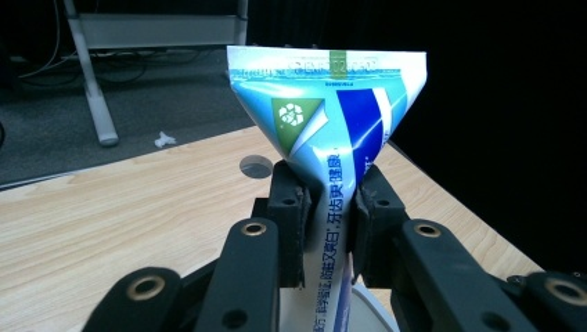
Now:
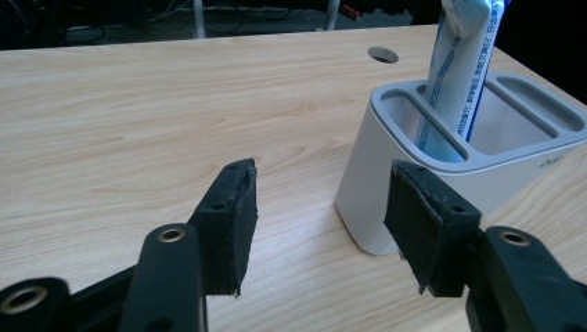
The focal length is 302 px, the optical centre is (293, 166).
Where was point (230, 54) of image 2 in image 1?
[62, 206]
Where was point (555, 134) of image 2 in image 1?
out of view
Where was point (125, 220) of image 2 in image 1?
out of view
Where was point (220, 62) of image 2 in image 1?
[45, 224]
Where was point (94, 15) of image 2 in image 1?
out of view
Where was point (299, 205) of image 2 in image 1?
out of view
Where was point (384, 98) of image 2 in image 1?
out of view
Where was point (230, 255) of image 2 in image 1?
on the gripper
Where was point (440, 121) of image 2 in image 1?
out of view
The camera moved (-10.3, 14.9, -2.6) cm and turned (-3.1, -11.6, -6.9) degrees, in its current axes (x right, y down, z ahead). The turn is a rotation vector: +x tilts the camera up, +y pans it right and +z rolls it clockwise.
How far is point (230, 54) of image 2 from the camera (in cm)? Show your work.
Same point in image 1: (62, 206)
Lens distortion: small
With the camera's turn undone = (62, 206) rotated by (3.1, 11.6, 6.9) degrees = (146, 165)
Parallax in y = 165 - 54 = 111 px
Pixels from centre = 165 - 166 = -1 px
Depth = (focal length * move down - pixels from centre * move ahead) / parallax = (302 * 14.9 - (-1) * (-2.6)) / 111 = (4499.8 - 2.6) / 111 = 4497.2 / 111 = 40.5 cm
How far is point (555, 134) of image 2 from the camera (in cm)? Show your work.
Same point in image 1: out of view, so can't triangulate
Depth ~ 19.1 cm
